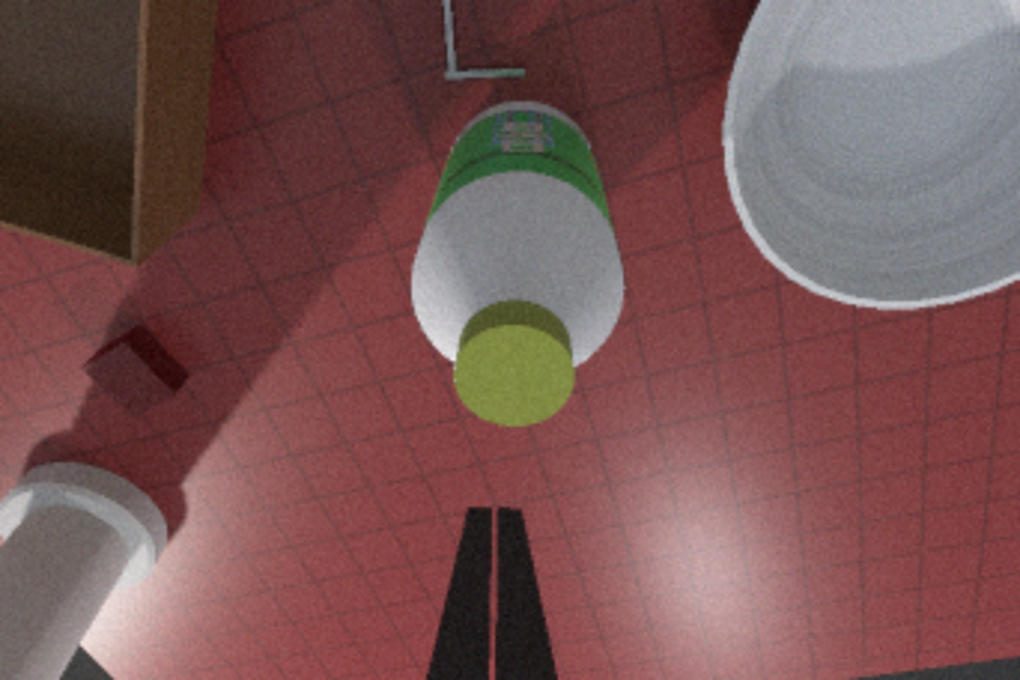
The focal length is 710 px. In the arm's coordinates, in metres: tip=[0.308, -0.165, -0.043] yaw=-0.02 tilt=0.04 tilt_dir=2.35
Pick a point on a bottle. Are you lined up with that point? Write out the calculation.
Bottle: at (517, 263)
Spot straight below the gripper: (502, 391)
Offset right in the image ≈ 0.003 m
Offset up in the image ≈ 0.023 m
Image right, in the arm's axes = (cos(yaw), sin(yaw)) = (cos(-0.02), sin(-0.02)) = (1.000, -0.020)
Image up, in the arm's axes = (-sin(yaw), cos(yaw)) = (0.020, 1.000)
Move = offset right × image right + offset up × image up = 0.003 × (1.000, -0.020) + 0.023 × (0.020, 1.000) = (0.003, 0.023) m
Target = tip + move = (0.308, -0.165) + (0.003, 0.023) = (0.311, -0.142) m
Length of the move = √(0.003² + 0.023²) = 0.023 m
Lined up (within 0.02 m)? 0.023 ≥ 0.02, so no
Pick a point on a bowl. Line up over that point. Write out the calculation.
Bowl: at (985, 49)
Spot straight below the gripper: (502, 391)
Offset right in the image ≈ 0.174 m
Offset up in the image ≈ 0.058 m
Image right, in the arm's axes = (cos(yaw), sin(yaw)) = (cos(-0.02), sin(-0.02)) = (1.000, -0.020)
Image up, in the arm's axes = (-sin(yaw), cos(yaw)) = (0.020, 1.000)
Move = offset right × image right + offset up × image up = 0.174 × (1.000, -0.020) + 0.058 × (0.020, 1.000) = (0.175, 0.055) m
Target = tip + move = (0.308, -0.165) + (0.175, 0.055) = (0.483, -0.110) m
Length of the move = √(0.175² + 0.055²) = 0.183 m
Lined up before the move (within 0.02 m)? 0.183 ≥ 0.02, so no
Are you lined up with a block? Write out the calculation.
Block: at (135, 371)
Spot straight below the gripper: (502, 391)
Offset right in the image ≈ -0.181 m
Offset up in the image ≈ -0.088 m, after correcting for the viewing angle (in raw pixels, the point is above the landing spot)
Image right, in the arm's axes = (cos(yaw), sin(yaw)) = (cos(-0.02), sin(-0.02)) = (1.000, -0.020)
Image up, in the arm's axes = (-sin(yaw), cos(yaw)) = (0.020, 1.000)
Move = offset right × image right + offset up × image up = -0.181 × (1.000, -0.020) + (-0.088) × (0.020, 1.000) = (-0.183, -0.084) m
Target = tip + move = (0.308, -0.165) + (-0.183, -0.084) = (0.125, -0.249) m
Length of the move = √((-0.183)² + (-0.084)²) = 0.201 m
Lined up (within 0.02 m)? 0.201 ≥ 0.02, so no
